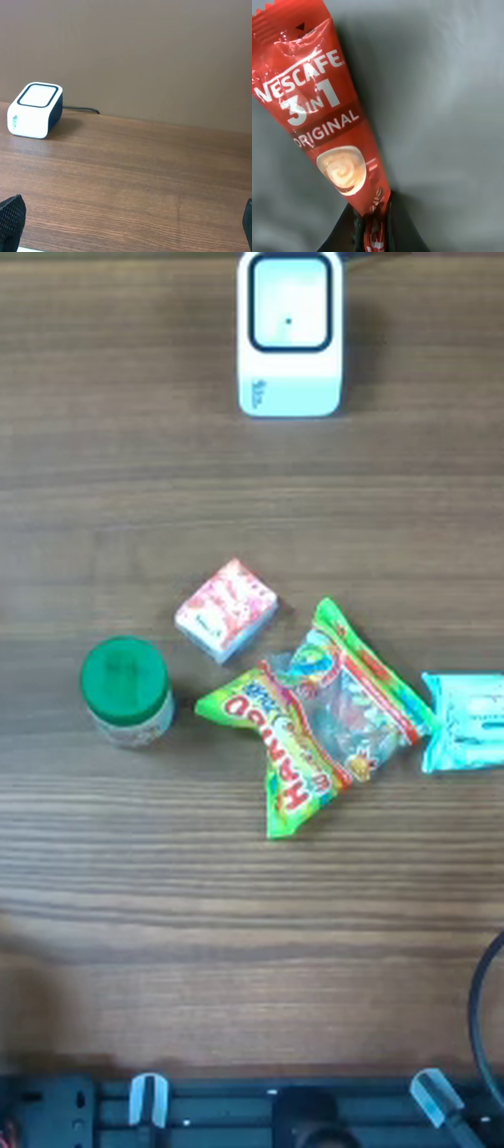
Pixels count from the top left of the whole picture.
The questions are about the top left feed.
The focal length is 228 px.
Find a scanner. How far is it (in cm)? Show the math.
Pixel: (36, 111)
Edges: (9, 106), (61, 112)
Apparent size = √((61 − 9)² + (112 − 106)²) = 52 px
Real size ≈ 11.0 cm
Distance = focal length × real size ÷ apparent size = 228 × 11.0 ÷ 52 = 48.2 cm
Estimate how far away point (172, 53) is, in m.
0.556
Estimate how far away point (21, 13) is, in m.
0.543
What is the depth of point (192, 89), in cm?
59.0
